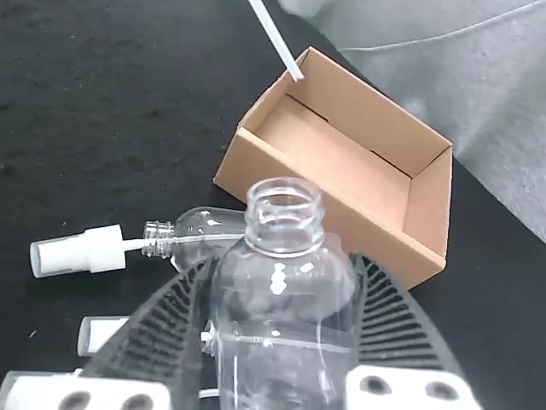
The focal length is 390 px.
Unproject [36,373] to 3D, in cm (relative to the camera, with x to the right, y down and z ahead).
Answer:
(-9.9, 7.4, 16.6)

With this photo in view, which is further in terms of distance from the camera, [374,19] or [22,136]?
[374,19]

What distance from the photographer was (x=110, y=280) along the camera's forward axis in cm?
19.9

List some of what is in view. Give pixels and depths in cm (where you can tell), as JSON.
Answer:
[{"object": "tube", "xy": [273, 38]}, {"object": "box", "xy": [341, 163], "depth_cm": 32.8}]

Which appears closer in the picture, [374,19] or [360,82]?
[360,82]

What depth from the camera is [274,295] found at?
4.12 inches

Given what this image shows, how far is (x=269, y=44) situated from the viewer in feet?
1.28

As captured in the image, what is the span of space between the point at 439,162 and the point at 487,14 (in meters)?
0.13

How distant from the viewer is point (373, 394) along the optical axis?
2.93 inches

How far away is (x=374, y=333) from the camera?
0.09 meters

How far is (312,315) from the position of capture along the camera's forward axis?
0.10m

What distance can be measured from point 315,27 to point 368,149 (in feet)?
0.60

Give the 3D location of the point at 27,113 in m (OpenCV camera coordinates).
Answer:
(-0.145, -0.053, 0.235)

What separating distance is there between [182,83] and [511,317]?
1.045ft

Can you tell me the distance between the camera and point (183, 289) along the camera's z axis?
111 millimetres

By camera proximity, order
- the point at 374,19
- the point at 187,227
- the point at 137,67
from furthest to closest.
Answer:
1. the point at 374,19
2. the point at 137,67
3. the point at 187,227

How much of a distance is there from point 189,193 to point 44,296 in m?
0.10

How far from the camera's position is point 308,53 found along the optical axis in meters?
0.33
